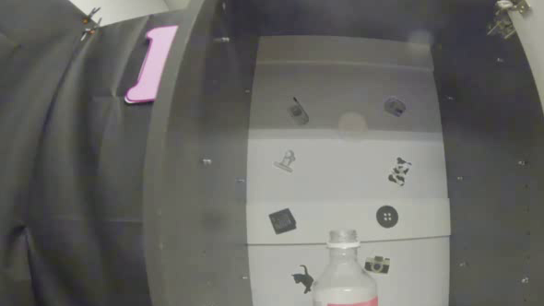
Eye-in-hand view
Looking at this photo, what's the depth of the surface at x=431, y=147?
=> 50.5cm
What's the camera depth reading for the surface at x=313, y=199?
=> 50.1cm
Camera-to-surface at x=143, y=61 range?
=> 92.4cm
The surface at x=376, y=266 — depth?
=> 45.0cm
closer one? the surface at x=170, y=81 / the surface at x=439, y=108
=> the surface at x=170, y=81
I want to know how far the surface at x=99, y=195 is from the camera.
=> 75.5cm
